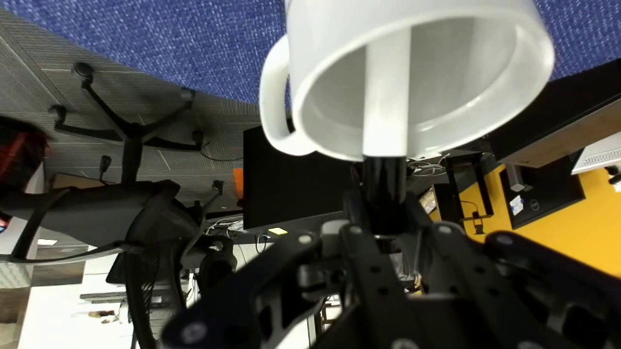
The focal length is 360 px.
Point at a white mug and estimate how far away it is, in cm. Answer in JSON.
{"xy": [340, 29], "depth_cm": 10.2}
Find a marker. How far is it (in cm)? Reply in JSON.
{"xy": [386, 96], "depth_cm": 14.0}
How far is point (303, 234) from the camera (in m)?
0.121
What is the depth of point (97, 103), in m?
1.368
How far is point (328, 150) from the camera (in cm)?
15.1
